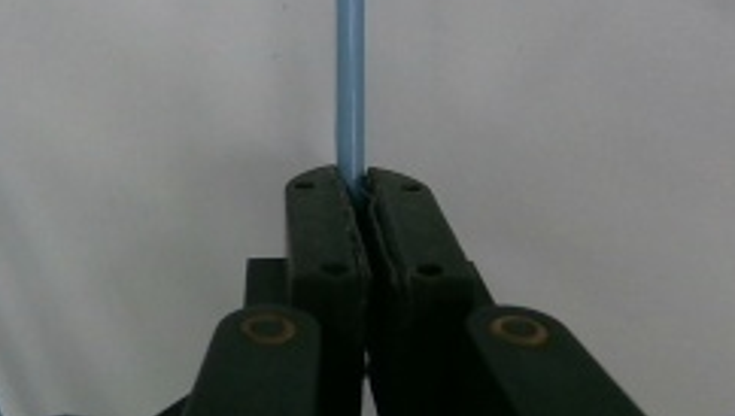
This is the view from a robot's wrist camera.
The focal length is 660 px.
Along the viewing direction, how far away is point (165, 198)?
Approx. 4.8 inches.
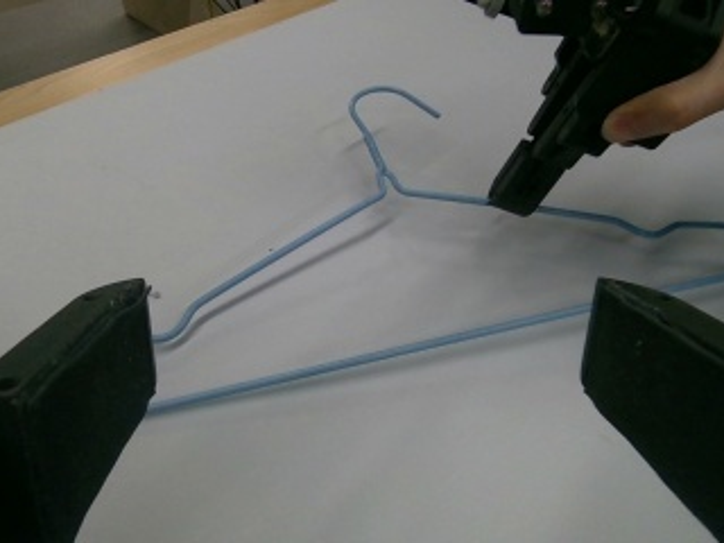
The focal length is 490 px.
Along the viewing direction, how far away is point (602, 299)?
Approx. 3.6 inches.
